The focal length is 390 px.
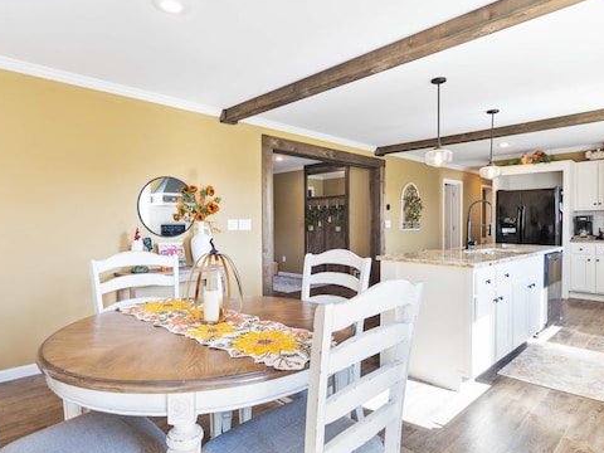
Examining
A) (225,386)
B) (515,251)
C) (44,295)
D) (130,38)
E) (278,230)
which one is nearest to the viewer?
(225,386)

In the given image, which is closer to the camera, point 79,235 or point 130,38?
point 130,38

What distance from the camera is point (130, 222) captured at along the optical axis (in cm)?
346

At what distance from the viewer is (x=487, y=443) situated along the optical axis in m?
2.00

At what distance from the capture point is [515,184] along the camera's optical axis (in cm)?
721

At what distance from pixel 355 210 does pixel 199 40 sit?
476 cm

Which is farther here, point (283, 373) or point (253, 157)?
point (253, 157)

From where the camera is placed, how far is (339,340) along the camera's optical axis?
1409mm

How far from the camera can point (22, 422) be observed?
2.25 metres

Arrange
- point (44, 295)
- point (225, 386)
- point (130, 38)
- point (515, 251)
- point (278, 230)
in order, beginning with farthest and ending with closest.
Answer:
point (278, 230) → point (515, 251) → point (44, 295) → point (130, 38) → point (225, 386)

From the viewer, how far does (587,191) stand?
5931 millimetres

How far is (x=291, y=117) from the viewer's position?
446cm

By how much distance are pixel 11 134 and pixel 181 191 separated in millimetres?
1296

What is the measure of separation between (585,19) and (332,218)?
548 centimetres

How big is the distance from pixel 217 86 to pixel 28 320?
239 cm

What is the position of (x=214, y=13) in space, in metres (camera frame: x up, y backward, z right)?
(1.21, -2.26, -0.50)

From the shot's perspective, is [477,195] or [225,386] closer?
[225,386]

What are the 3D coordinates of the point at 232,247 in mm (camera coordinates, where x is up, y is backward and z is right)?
(-229, -4180, -749)

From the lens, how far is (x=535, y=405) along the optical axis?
242 centimetres

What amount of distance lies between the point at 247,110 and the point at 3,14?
1928 millimetres

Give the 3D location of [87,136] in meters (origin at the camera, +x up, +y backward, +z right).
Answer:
(0.73, -3.24, -1.76)

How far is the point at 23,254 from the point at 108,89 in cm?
149

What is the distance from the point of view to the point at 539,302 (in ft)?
12.1
